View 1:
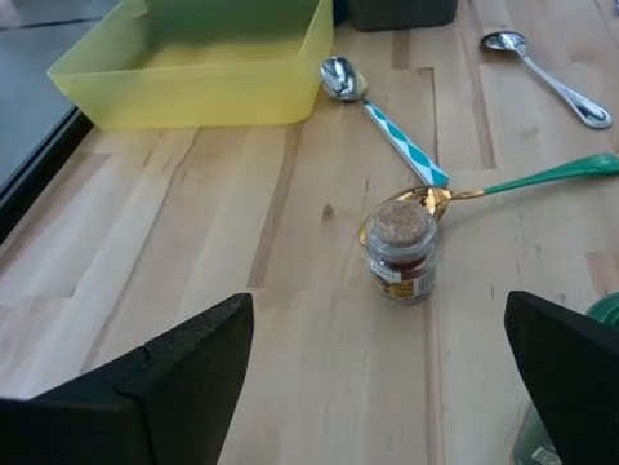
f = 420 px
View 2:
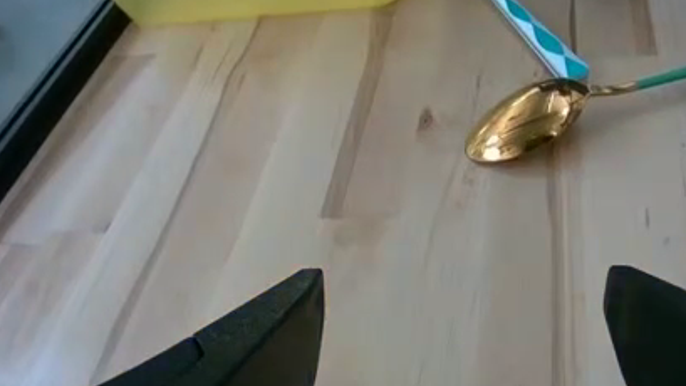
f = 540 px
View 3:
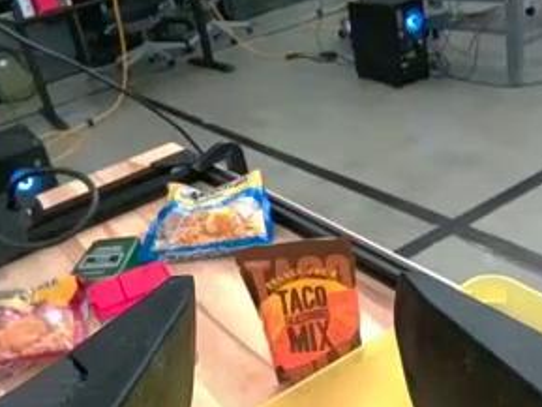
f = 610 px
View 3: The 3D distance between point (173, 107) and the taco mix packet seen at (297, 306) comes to 152 in.
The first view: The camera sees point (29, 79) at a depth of 105 in.
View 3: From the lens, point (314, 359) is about 17 in away.
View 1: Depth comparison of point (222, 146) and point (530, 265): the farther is point (222, 146).
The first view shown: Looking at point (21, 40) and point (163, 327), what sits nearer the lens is point (163, 327).
